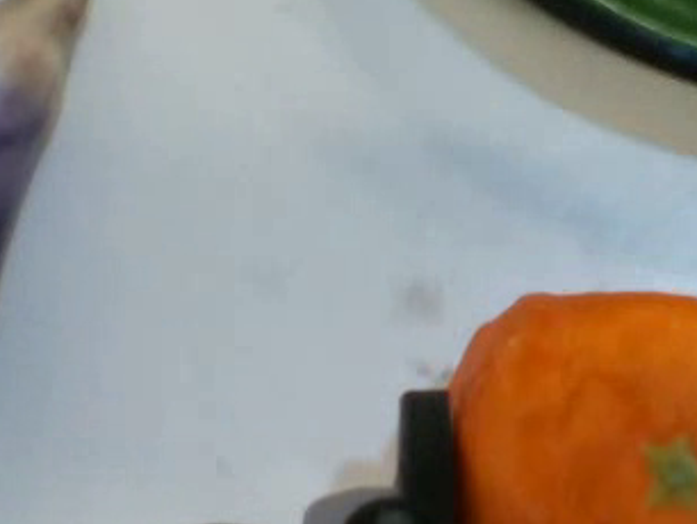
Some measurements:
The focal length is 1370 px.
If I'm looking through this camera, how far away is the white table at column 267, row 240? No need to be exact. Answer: 28 centimeters.
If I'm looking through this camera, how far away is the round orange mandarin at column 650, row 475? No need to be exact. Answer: 15 centimeters.
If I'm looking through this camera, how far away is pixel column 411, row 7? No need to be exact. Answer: 28 centimeters.
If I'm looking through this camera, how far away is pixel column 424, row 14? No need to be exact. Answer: 28 centimeters.
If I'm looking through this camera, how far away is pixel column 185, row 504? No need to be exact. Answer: 27 centimeters.
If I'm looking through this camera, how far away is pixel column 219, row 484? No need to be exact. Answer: 27 centimeters.
